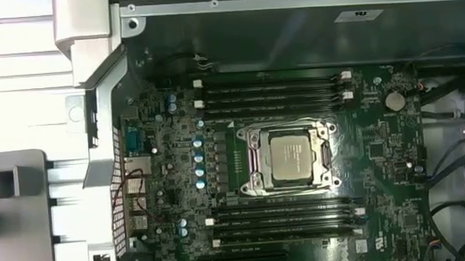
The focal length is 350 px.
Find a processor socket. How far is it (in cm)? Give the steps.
Location: (289, 152)
Opposite edges: (249, 160), (330, 155)
Apparent span = sqrt((330 - 249)**2 + (160 - 155)**2) = 81 px
Actual span ~ 8.3 cm
Distance from the camera = focal length * actual span / apparent span = 350 * 8.3 / 81 = 35.9 cm
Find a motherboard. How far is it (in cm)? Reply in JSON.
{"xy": [273, 192], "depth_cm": 35.6}
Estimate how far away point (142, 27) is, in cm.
21.2
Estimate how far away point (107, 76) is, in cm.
22.4
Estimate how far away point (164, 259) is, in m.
0.354
